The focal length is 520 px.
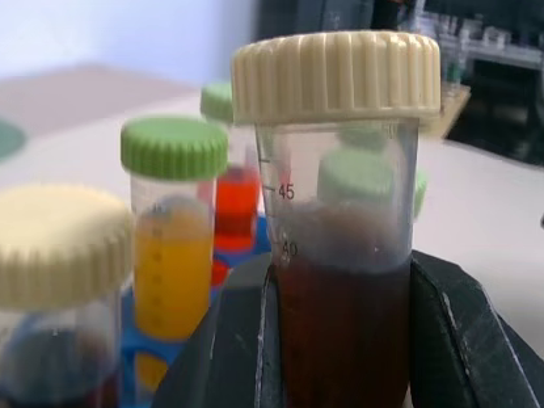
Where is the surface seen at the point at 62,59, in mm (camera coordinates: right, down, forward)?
(-302, -208, 765)

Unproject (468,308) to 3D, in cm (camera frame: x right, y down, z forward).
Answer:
(2.8, 1.5, 7.1)

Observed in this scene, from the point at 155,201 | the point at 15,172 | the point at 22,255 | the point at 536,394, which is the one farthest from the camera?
the point at 15,172

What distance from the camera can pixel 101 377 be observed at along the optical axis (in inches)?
4.91

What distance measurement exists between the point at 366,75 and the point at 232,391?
0.147ft

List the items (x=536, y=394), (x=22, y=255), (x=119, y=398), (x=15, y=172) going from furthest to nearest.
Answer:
(x=15, y=172) → (x=119, y=398) → (x=22, y=255) → (x=536, y=394)

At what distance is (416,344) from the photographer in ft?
0.268

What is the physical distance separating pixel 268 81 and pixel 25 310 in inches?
2.75

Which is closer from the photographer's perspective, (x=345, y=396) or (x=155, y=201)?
(x=345, y=396)

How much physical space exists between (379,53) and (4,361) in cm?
10.2

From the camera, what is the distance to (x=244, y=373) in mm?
61

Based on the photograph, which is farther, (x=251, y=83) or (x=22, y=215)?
(x=22, y=215)

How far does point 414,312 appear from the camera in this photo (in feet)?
0.271

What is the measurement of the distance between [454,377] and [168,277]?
136 millimetres

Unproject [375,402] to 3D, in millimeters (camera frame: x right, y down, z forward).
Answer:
(17, 32, 82)

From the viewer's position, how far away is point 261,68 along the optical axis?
0.076 m

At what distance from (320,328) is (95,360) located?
2.63 inches

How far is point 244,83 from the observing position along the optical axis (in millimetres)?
80

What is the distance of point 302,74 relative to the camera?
0.238ft

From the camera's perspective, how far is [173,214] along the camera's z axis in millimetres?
174

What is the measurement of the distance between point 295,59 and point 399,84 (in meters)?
0.015

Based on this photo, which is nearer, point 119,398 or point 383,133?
point 383,133

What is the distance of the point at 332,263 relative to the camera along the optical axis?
0.258 feet
